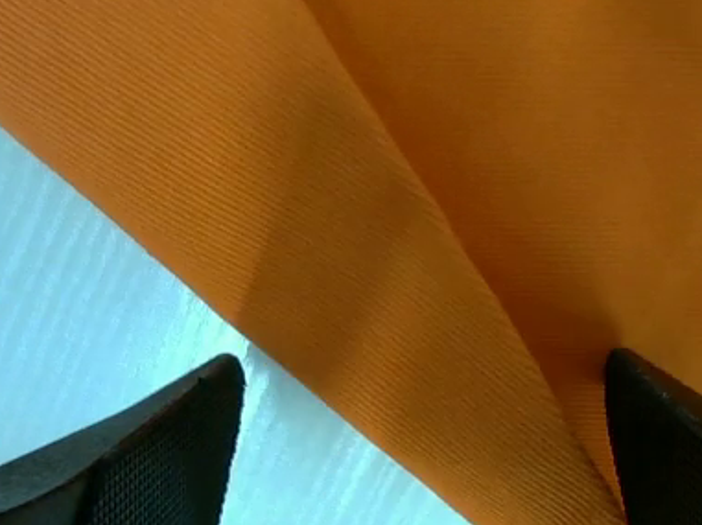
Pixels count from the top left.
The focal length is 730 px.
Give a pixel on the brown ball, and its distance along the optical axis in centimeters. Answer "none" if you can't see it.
none
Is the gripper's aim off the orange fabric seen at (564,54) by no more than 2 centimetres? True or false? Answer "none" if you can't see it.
false
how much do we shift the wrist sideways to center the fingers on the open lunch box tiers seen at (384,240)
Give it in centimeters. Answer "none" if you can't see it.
none
